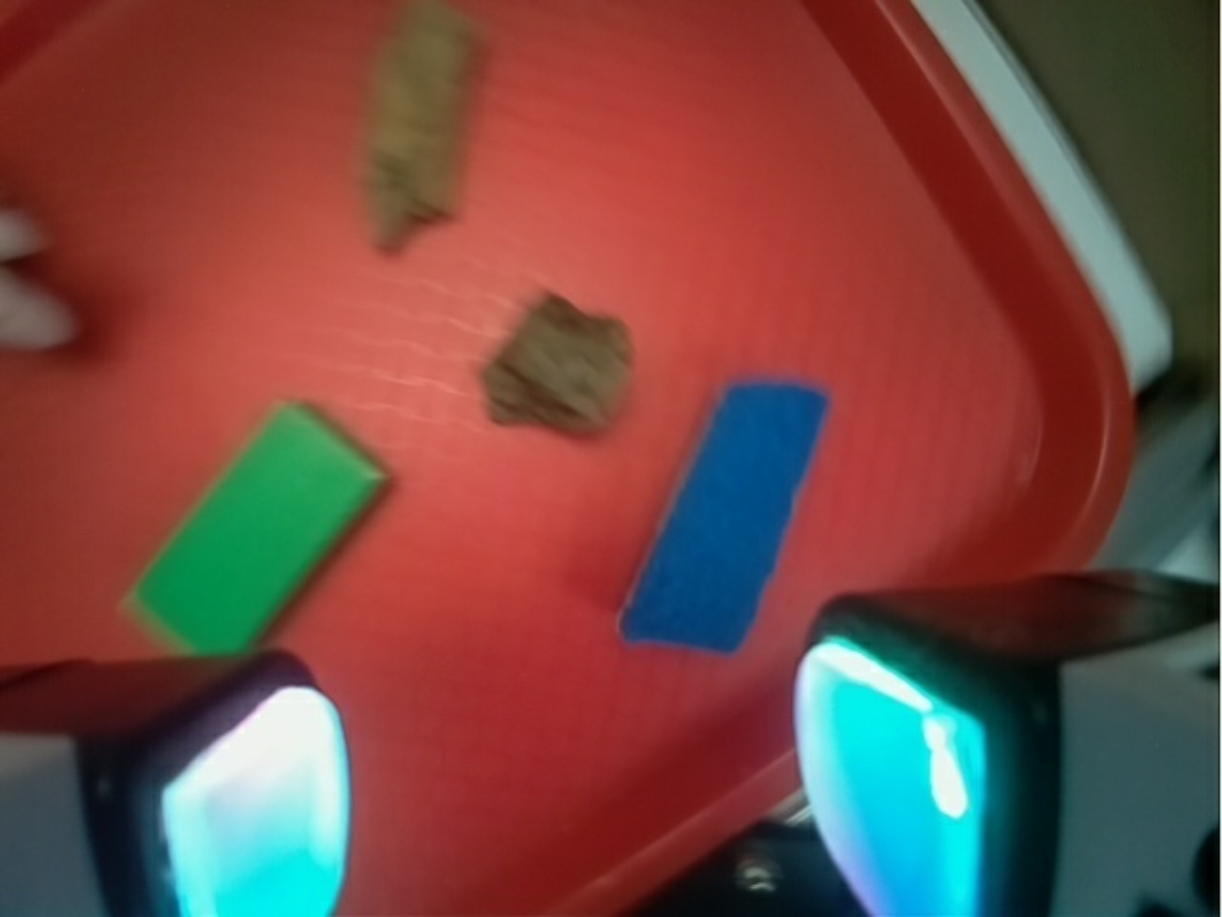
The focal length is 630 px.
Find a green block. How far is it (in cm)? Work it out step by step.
Location: (277, 511)
Edge pixels: (174, 637), (338, 436)
Size in pixels = sqrt((338 - 174)**2 + (637 - 436)**2) = 259 px
Actual size ~ 6.5 cm
Depth = focal length * actual size / size in pixels = 630 * 6.5 / 259 = 15.8 cm
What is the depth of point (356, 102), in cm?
16.1
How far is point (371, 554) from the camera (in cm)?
16.0
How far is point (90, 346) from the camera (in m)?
0.157
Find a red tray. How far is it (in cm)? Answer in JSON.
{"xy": [770, 182], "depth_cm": 16.7}
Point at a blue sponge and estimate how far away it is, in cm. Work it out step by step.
Location: (711, 564)
Edge pixels: (675, 643), (795, 385)
Size in pixels = sqrt((795 - 675)**2 + (643 - 385)**2) = 285 px
Actual size ~ 7.0 cm
Depth = focal length * actual size / size in pixels = 630 * 7.0 / 285 = 15.5 cm
